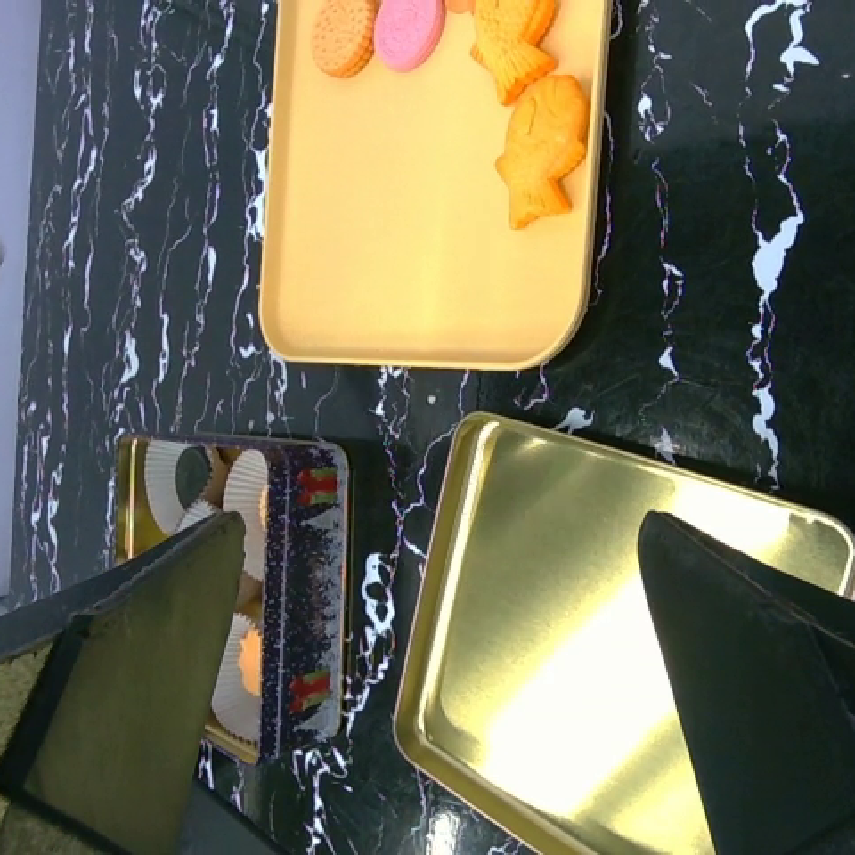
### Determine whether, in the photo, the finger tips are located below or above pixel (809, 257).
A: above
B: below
B

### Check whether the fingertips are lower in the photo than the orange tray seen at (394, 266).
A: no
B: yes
B

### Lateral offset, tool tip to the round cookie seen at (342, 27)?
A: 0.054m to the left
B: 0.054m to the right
A

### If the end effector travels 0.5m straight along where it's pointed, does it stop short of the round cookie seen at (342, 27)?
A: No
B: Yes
A

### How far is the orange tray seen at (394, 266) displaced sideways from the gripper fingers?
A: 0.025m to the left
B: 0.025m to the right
A

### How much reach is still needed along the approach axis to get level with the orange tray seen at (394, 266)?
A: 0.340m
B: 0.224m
B

